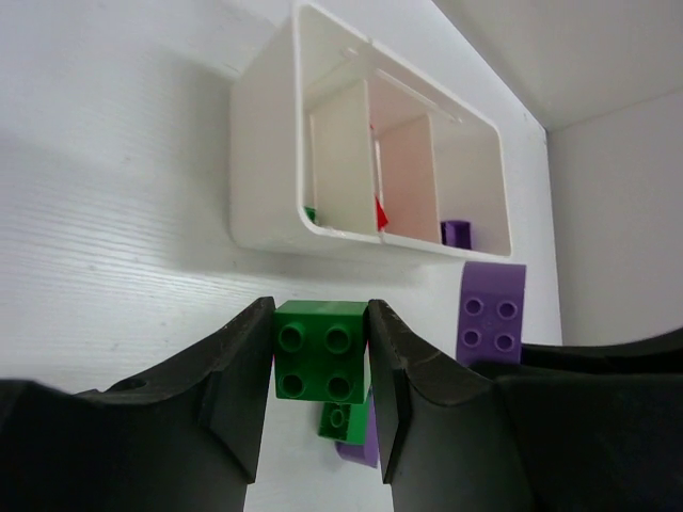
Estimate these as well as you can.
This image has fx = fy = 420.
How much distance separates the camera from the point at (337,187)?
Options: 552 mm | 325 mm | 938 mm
325 mm
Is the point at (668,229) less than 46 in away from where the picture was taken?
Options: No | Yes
Yes
